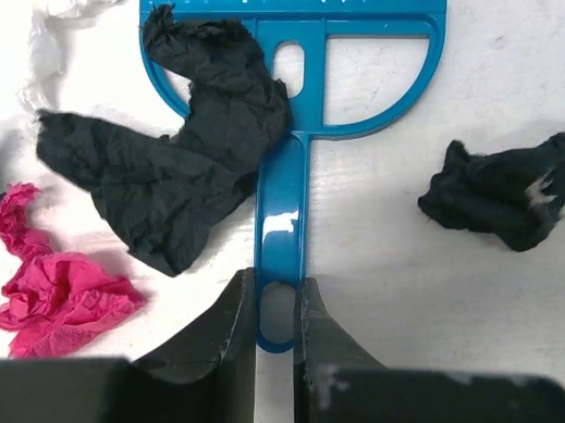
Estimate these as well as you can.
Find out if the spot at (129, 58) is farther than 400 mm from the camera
no

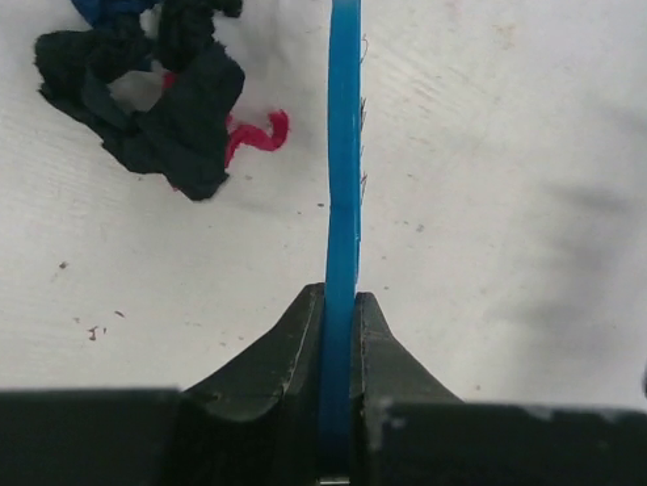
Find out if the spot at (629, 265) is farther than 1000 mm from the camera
no

